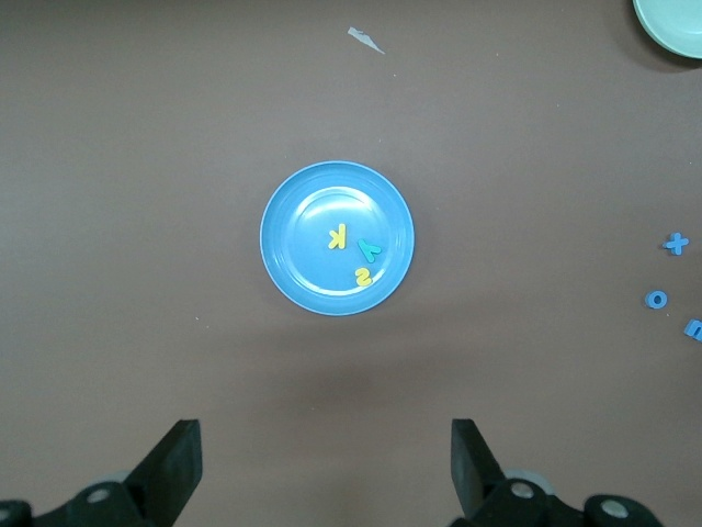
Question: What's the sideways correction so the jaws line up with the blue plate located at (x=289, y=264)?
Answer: 8 centimetres to the left.

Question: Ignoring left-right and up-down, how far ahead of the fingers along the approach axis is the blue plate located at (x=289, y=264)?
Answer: 40 centimetres.

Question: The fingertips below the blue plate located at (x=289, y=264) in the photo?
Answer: Yes.

